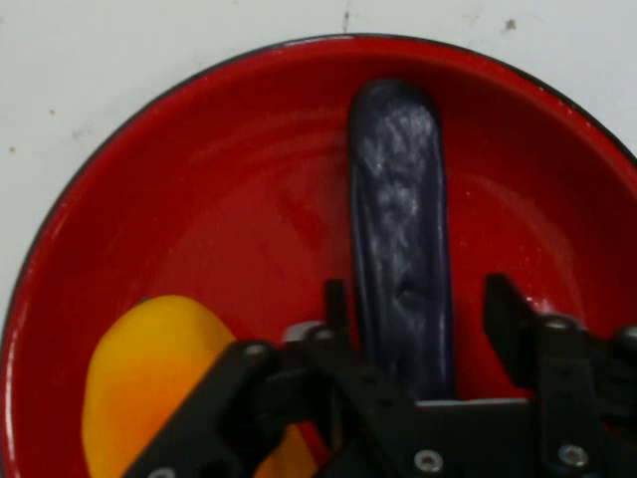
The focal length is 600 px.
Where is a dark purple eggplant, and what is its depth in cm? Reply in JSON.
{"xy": [396, 161], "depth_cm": 19.7}
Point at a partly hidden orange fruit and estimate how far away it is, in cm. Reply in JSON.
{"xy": [157, 351], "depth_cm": 19.7}
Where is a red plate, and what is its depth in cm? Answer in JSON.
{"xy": [211, 201], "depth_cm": 24.0}
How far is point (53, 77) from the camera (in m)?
0.27
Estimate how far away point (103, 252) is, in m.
0.23
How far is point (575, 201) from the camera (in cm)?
20.8
